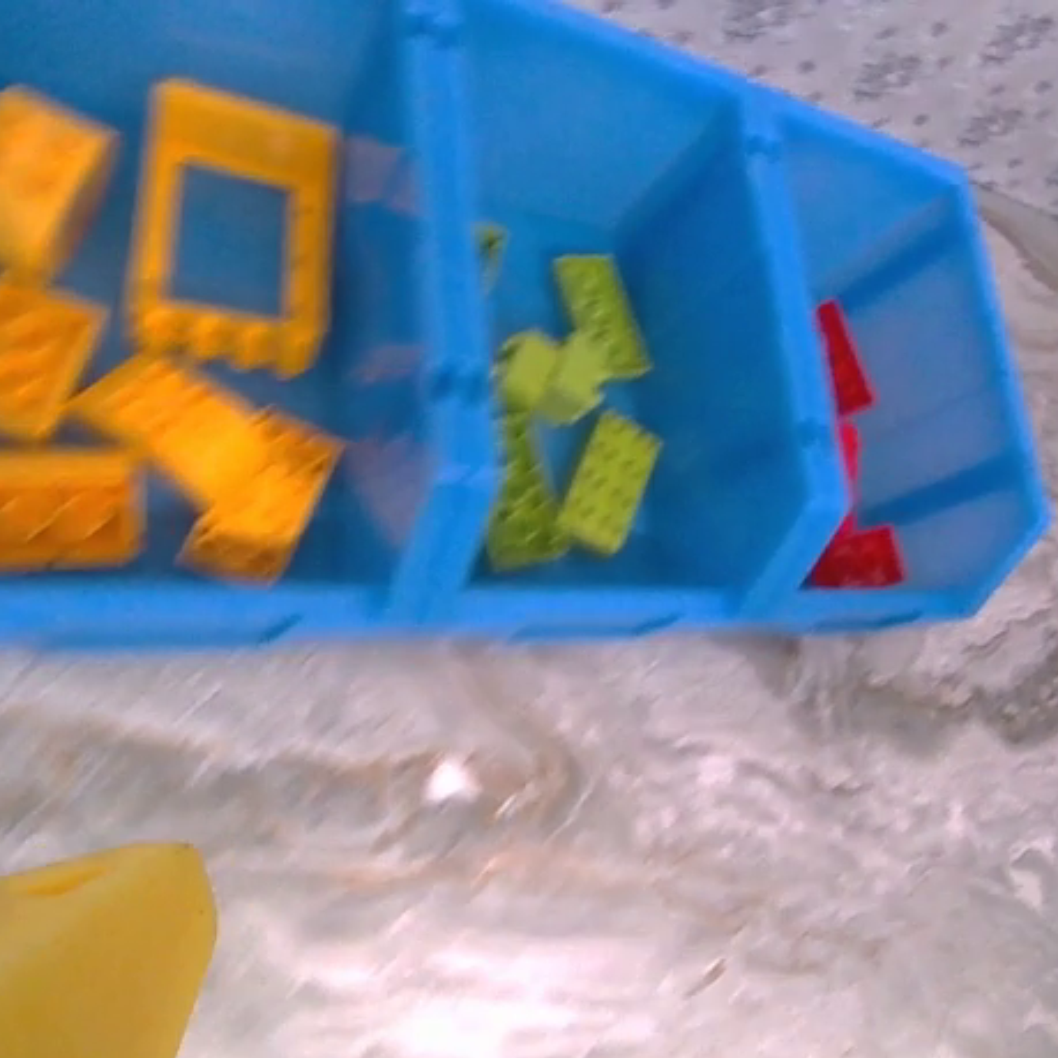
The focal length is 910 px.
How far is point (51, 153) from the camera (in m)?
0.30
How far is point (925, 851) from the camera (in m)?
0.49
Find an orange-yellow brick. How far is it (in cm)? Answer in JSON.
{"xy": [14, 367], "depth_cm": 29.0}
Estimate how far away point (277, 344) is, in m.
0.34
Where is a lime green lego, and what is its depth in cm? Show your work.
Pixel: (618, 459)
Edges: (577, 471), (642, 496)
Apparent size = √((642 - 577)² + (496 - 471)²) = 70 px
Actual size ≈ 3.3 cm
Depth = focal length × actual size / apparent size = 910 × 3.3 / 70 = 42.9 cm
